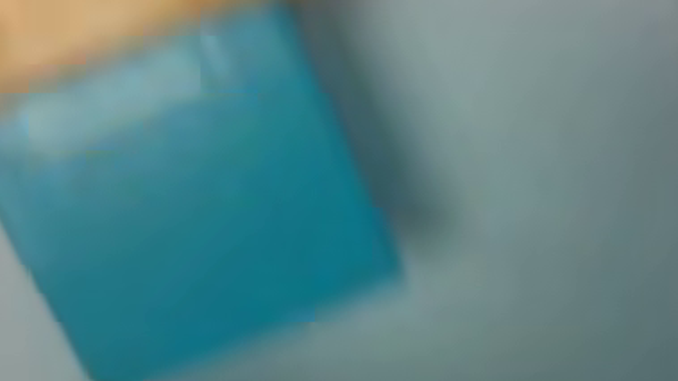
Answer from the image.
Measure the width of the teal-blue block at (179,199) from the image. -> Probably around 4.1 centimeters.
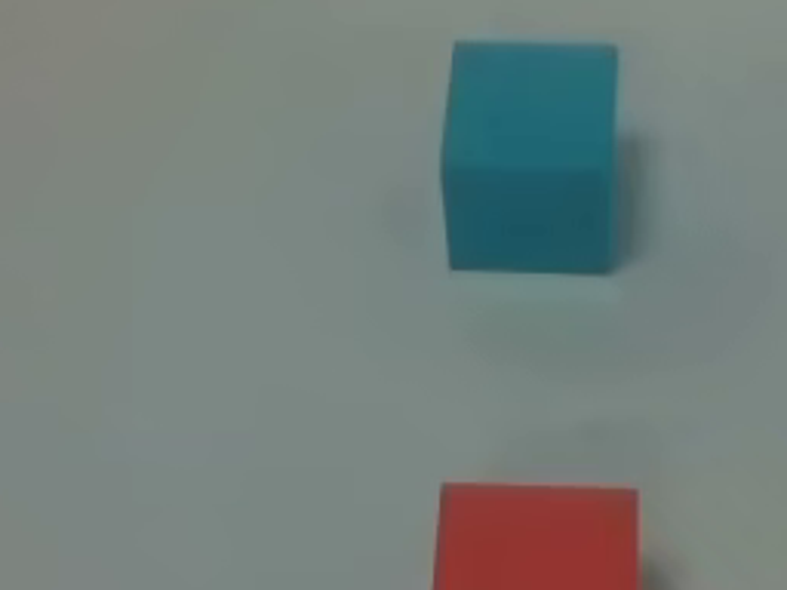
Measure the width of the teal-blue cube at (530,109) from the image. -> Probably around 4.0 centimeters.
